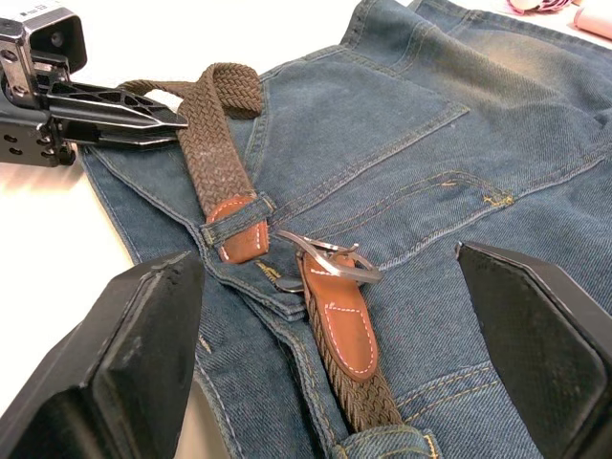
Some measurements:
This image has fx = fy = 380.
the spot at (475, 297) distance from lens: 0.094 m
the spot at (192, 238) camera depth: 0.208 m
depth to the buckle near (330, 259): 0.171 m
